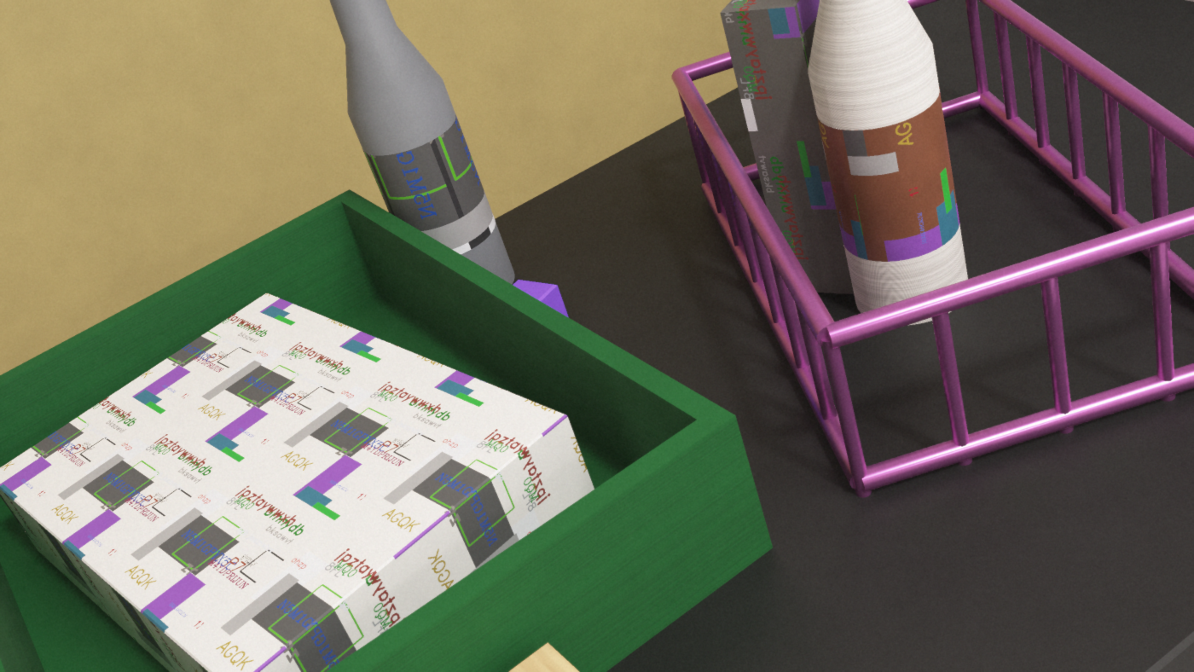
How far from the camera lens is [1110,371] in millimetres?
602

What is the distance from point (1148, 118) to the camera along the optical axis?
0.606 m

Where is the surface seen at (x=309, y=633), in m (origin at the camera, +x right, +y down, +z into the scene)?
(-0.116, 0.119, 0.521)

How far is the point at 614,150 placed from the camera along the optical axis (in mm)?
1324

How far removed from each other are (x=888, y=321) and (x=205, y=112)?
0.748 metres

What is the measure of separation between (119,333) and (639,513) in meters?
0.405

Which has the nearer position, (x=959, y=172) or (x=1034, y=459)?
(x=1034, y=459)

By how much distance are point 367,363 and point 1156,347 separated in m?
0.382

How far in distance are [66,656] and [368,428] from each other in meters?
0.190

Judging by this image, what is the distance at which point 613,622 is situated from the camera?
530mm

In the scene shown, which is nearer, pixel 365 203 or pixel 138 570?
pixel 138 570

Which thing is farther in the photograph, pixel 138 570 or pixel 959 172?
pixel 959 172

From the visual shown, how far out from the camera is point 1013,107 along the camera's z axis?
798mm

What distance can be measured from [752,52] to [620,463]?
0.216 m

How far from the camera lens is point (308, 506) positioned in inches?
23.21

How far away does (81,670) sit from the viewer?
629 millimetres

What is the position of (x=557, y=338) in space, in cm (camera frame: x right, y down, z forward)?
(-1.9, 0.1, 62.5)

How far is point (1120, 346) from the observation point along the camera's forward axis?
61.5cm

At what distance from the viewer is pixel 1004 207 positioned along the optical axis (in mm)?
744

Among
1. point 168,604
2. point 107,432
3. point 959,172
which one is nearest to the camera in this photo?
point 168,604

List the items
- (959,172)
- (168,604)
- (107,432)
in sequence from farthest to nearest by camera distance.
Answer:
(959,172) > (107,432) > (168,604)

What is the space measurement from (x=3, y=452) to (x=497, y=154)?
606 mm

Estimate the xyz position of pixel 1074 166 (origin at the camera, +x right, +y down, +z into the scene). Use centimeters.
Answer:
(26.6, -9.4, 72.2)
